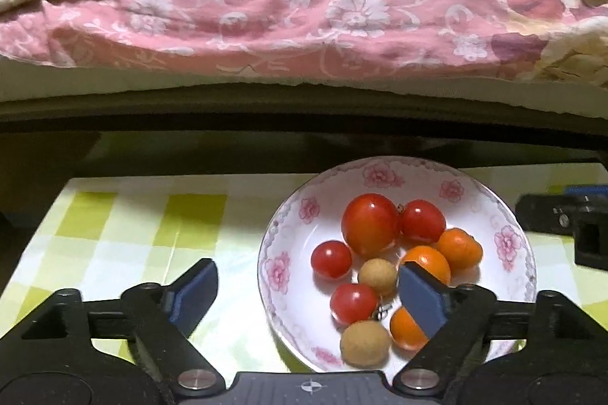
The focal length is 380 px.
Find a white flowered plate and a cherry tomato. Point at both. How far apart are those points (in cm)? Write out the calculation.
White flowered plate: pixel (293, 298), depth: about 23.4 cm
Cherry tomato: pixel (332, 255), depth: about 24.1 cm
Difference across the image: about 3.7 cm
Depth difference = 24.1 - 23.4 = 0.7 cm
Total distance = sqrt(difference across the image^2 + depth difference^2) = sqrt(3.7^2 + 0.7^2) = 3.8 cm
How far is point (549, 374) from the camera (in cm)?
5.3
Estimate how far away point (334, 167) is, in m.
0.29
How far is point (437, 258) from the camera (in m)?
0.22
